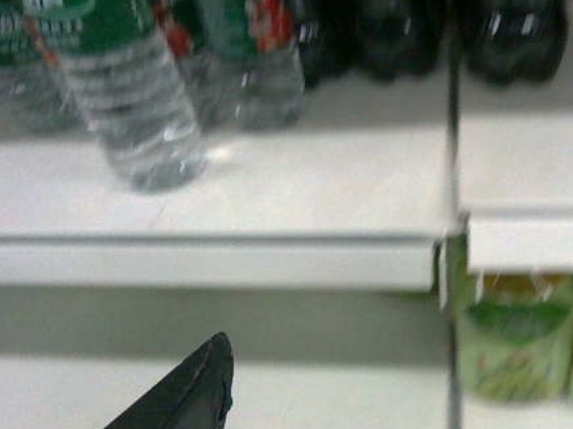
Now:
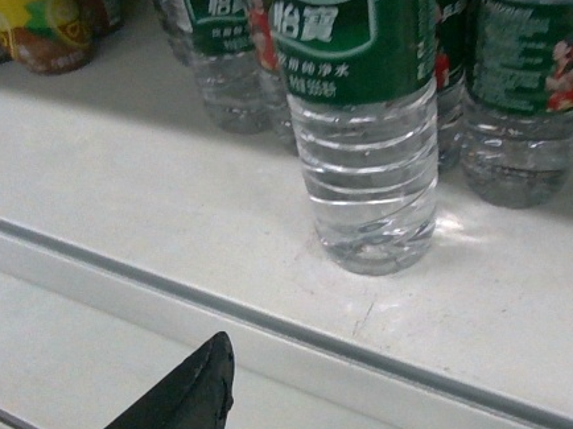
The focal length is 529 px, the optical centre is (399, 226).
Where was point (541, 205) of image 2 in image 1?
[288, 128]
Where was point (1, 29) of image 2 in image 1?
out of view
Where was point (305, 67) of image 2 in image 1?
[54, 28]
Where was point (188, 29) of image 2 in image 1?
out of view
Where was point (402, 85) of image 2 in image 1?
[127, 32]
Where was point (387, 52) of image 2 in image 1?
[107, 9]
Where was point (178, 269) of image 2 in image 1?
[4, 225]
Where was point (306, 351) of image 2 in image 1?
[115, 248]
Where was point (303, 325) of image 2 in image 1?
[109, 232]
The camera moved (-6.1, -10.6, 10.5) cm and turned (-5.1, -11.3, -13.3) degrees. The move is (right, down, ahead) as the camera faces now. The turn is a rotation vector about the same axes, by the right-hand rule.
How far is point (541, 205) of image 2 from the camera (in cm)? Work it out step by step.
In image 1: (288, 128)
Lens distortion: small
With the camera's turn undone = (288, 128) rotated by (5.1, 11.3, 13.3) degrees = (423, 70)
Shift in y = 70 - 205 = -135 px
Pixels from centre = 70 - 226 = -156 px
Depth = (focal length * move down - pixels from centre * move ahead) / shift = (529 * (-10.6) - (-156) * 10.5) / (-135) = (-5607.4 - (-1638)) / (-135) = -3969.4 / (-135) = 29.4 cm
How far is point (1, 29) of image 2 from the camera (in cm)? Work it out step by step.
In image 1: out of view, so can't triangulate
Estimated depth ≈ 41.0 cm
